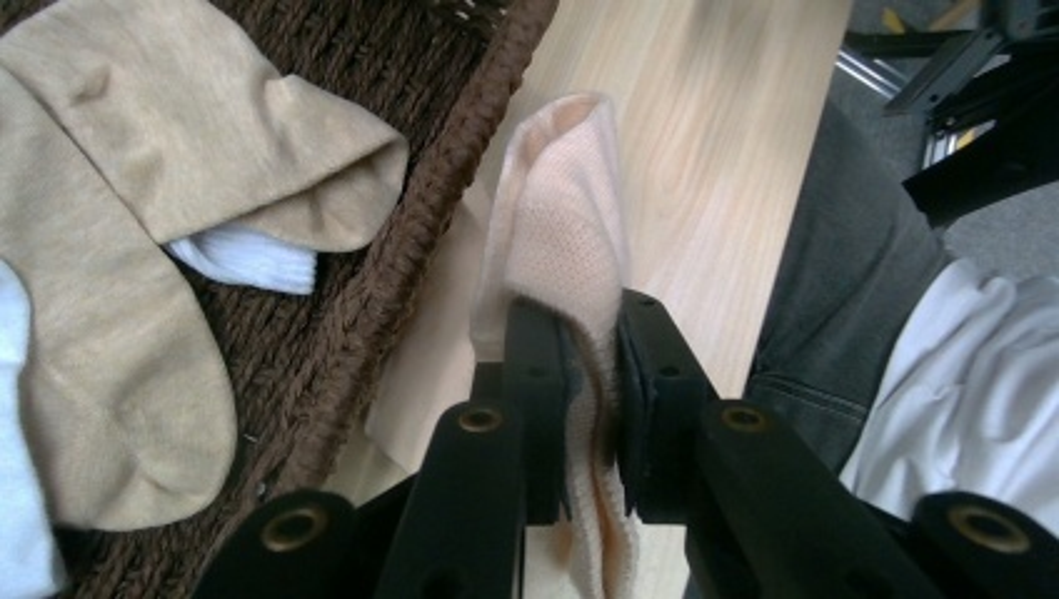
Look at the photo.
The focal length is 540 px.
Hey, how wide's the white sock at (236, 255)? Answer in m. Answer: about 0.020 metres
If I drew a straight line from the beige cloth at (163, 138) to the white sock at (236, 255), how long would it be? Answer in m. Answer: about 0.044 metres
